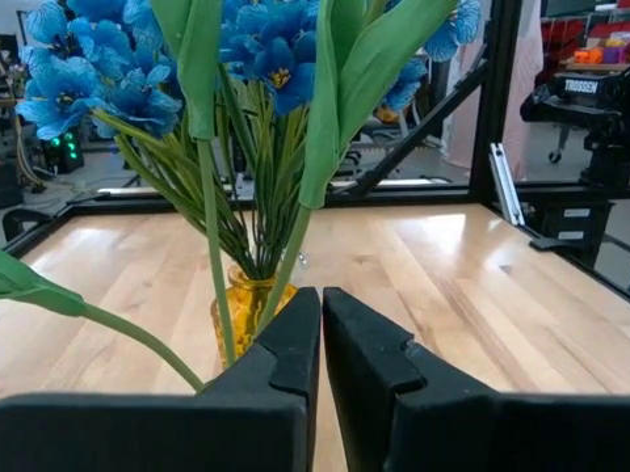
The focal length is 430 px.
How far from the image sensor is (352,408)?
0.082m

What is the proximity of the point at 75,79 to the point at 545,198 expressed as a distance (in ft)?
2.692

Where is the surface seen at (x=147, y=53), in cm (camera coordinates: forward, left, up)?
(19.7, 8.0, 8.7)

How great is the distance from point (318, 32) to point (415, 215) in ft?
2.077

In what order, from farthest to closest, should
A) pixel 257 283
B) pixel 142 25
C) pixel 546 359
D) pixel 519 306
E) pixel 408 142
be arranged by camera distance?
pixel 408 142, pixel 519 306, pixel 546 359, pixel 257 283, pixel 142 25

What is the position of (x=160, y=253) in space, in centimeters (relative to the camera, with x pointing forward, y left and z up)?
(58.3, 21.8, -2.5)

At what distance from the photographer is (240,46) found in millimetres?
168

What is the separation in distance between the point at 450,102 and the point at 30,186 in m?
4.368

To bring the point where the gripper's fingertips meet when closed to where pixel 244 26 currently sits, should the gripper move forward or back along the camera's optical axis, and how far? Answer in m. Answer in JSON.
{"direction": "forward", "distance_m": 0.056}

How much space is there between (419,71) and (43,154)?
532.5 cm

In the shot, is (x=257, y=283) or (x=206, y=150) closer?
(x=206, y=150)

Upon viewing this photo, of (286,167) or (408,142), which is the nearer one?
(286,167)

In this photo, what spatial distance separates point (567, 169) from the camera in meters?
4.508

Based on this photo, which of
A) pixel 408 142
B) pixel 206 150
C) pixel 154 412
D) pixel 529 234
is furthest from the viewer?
pixel 408 142

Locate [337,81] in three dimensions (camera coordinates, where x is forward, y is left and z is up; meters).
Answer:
(0.127, -0.007, 0.046)

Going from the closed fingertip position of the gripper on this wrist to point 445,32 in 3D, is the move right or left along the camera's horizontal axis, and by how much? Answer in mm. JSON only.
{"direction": "right", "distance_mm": 53}

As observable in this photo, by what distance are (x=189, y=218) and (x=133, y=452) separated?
21.7 centimetres

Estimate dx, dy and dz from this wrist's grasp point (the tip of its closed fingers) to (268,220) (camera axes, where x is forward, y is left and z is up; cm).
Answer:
(15.3, 3.1, 2.9)

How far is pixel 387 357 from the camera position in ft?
0.230

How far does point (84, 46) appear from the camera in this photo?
15.6 centimetres

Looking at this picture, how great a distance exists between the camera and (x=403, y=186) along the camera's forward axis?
2.719 ft

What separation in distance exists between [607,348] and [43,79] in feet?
1.505

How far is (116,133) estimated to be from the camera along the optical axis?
0.612 ft

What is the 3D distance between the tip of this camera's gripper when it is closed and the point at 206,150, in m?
0.095

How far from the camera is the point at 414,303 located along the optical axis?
46.2 cm

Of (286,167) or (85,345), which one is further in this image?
(85,345)

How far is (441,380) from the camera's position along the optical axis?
0.063 meters
